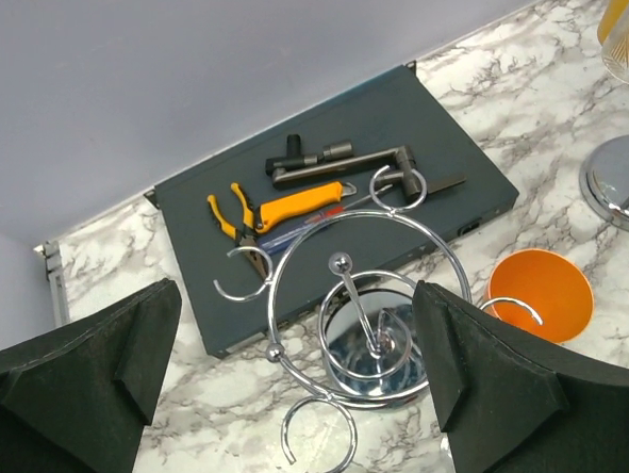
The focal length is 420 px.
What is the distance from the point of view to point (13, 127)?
538 mm

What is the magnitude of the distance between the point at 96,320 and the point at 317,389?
190mm

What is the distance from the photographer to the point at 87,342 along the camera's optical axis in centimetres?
8.9

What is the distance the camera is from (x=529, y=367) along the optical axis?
0.07 metres

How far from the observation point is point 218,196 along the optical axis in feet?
2.00

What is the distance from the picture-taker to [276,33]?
59.1cm

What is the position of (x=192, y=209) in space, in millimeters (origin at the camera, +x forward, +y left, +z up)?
(611, 179, 40)

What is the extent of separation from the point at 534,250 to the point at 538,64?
0.45 meters

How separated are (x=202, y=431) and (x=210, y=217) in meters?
0.28

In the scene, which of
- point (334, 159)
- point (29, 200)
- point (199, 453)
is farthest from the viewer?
point (29, 200)

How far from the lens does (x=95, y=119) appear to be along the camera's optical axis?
578mm

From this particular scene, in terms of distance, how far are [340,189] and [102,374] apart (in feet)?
1.60

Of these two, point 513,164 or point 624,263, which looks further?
point 513,164

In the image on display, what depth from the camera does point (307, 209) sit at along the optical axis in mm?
561

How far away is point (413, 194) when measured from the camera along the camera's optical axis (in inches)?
20.69

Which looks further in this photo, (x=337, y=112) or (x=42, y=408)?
(x=337, y=112)

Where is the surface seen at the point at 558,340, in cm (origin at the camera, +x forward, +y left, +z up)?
(34.9, -20.6, -8.7)
